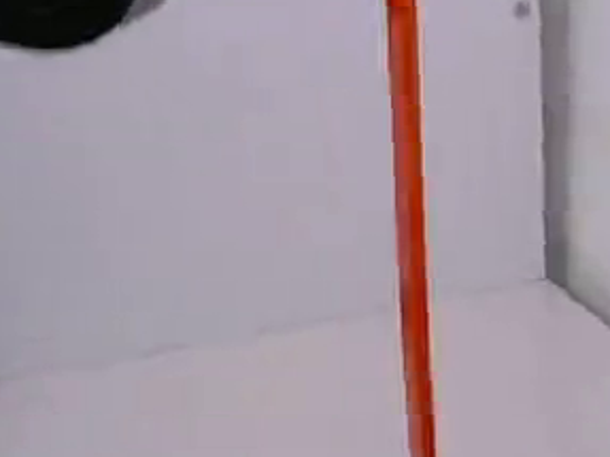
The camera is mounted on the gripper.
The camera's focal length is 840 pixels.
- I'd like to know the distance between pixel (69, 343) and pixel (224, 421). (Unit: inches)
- About 8.5 inches apart.
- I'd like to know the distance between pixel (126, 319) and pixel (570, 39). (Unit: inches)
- About 21.4 inches apart.
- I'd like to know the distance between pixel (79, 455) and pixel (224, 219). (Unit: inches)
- About 10.6 inches apart.
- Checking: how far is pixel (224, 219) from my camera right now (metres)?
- Maybe 0.847 metres.
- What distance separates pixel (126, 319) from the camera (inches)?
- It's about 33.8 inches away.
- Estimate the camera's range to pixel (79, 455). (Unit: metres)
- That's 0.705 metres.
